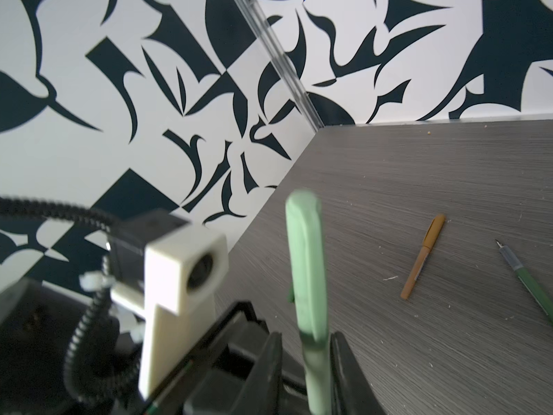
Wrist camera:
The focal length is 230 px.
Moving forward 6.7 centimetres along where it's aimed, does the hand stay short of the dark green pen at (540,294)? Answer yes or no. yes
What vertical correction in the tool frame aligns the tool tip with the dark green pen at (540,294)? down by 10.3 centimetres
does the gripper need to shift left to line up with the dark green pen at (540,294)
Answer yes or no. no
